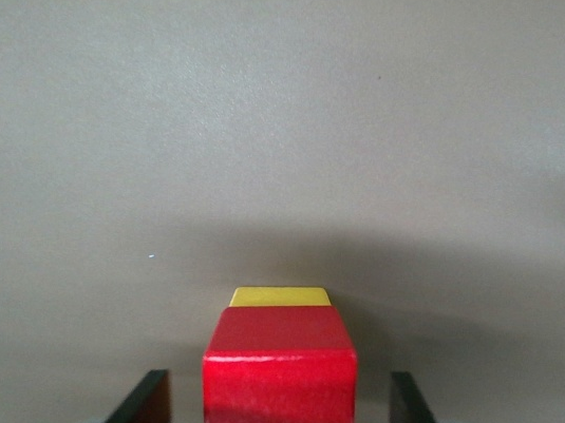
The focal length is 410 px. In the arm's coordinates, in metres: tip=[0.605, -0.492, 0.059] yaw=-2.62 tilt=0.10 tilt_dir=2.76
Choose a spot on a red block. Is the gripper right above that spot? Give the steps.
Red block: pixel (280, 398)
Where the gripper would land: (280, 383)
Offset right in the image ≈ 0.000 m
Offset up in the image ≈ 0.009 m (as if seen from straight overhead; perspective puts the point's pixel below the landing spot)
Image right, in the arm's axes = (cos(yaw), sin(yaw)) = (cos(-2.62), sin(-2.62)) = (-0.867, -0.498)
Image up, in the arm's axes = (-sin(yaw), cos(yaw)) = (0.498, -0.867)
Move = offset right × image right + offset up × image up = 0.000 × (-0.867, -0.498) + 0.009 × (0.498, -0.867) = (0.004, -0.008) m
Target = tip + move = (0.605, -0.492) + (0.004, -0.008) = (0.609, -0.500) m
Distance to move = √(0.004² + (-0.008)²) = 0.009 m
Lined up (within 0.02 m)? 0.009 < 0.02, so yes
